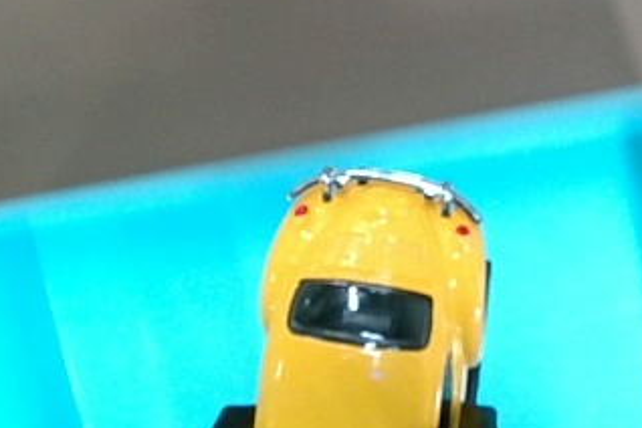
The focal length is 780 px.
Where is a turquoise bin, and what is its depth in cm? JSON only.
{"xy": [55, 346], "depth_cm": 38.0}
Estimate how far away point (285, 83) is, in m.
0.350
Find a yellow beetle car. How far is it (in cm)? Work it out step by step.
Pixel: (378, 265)
Opposite edges: (259, 403), (457, 419)
Size in pixels = sqrt((457 - 259)**2 + (419 - 403)**2) = 199 px
Actual size ~ 3.7 cm
Distance from the camera = focal length * actual size / size in pixels = 780 * 3.7 / 199 = 14.5 cm
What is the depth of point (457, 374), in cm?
15.0
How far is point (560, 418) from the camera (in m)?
0.364
